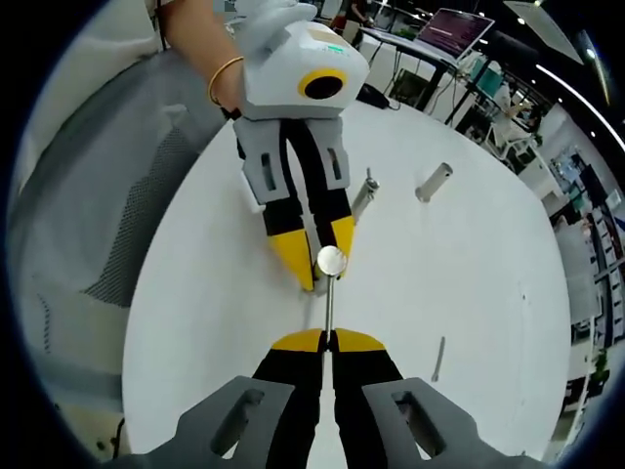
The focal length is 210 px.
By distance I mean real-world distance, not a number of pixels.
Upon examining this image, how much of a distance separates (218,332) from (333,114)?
196 millimetres

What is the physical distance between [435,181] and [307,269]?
21.0cm

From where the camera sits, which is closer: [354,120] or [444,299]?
[444,299]

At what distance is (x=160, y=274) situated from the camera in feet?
0.505

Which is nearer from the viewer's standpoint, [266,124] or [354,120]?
[266,124]

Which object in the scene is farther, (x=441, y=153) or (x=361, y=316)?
(x=441, y=153)

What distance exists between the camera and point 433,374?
164mm

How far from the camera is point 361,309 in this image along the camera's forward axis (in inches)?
7.29

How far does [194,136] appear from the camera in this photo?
0.755ft

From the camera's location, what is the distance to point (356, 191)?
0.813 feet

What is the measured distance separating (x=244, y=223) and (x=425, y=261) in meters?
0.207

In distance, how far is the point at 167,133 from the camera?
0.191m

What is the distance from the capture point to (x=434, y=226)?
0.837 ft

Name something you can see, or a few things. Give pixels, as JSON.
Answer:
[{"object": "cotter", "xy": [328, 304]}]

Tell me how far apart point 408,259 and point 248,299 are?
0.569 feet

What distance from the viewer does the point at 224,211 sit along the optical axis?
0.650 feet

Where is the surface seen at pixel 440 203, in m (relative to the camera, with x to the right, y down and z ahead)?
(0.182, -0.054, 0.280)

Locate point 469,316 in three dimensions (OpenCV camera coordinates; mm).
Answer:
(189, 99, 205)
